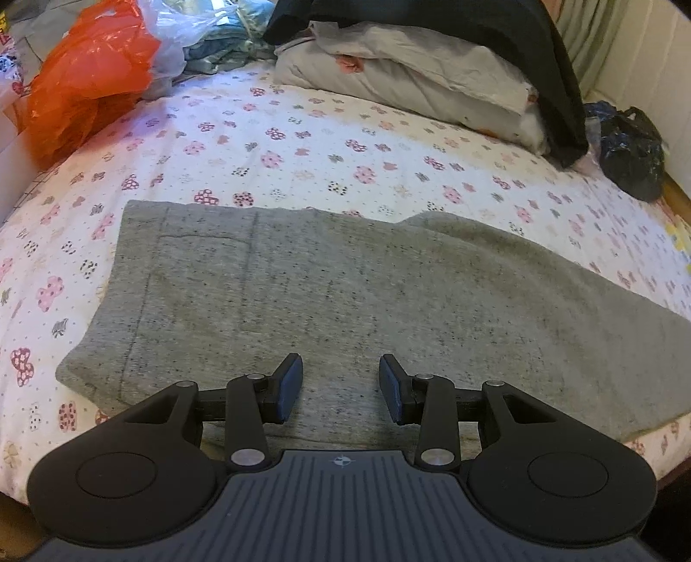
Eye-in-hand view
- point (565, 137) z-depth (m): 0.513
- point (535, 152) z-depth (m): 0.546
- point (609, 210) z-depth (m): 0.484
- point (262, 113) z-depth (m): 0.454
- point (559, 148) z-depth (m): 0.522
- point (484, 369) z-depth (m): 0.207
